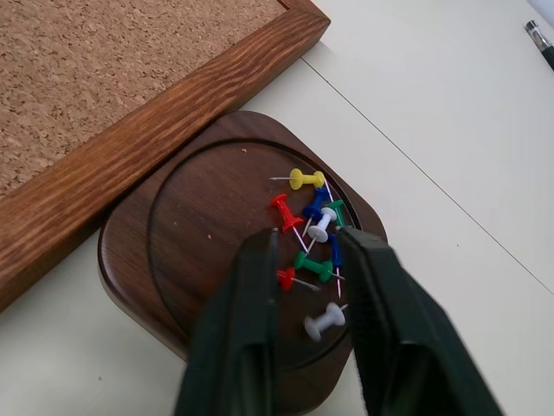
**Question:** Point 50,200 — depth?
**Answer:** approximately 9.1 cm

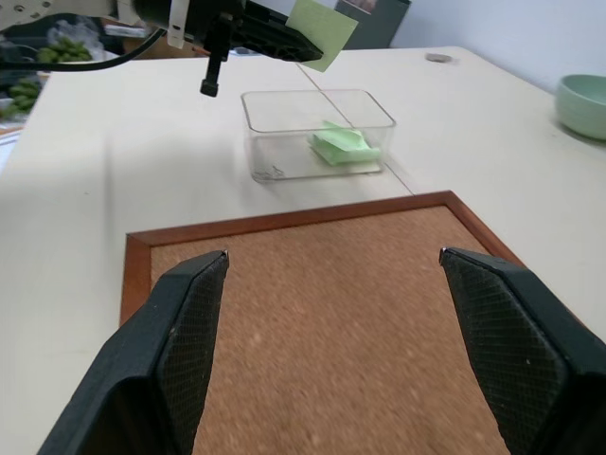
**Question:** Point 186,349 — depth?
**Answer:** approximately 6.7 cm

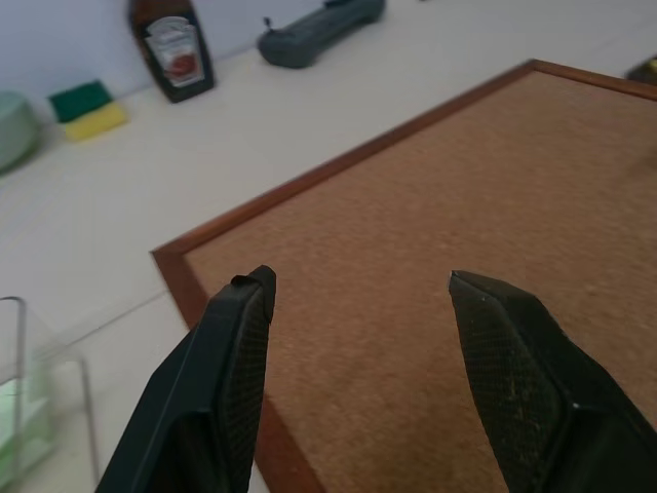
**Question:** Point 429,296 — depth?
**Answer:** approximately 21.1 cm

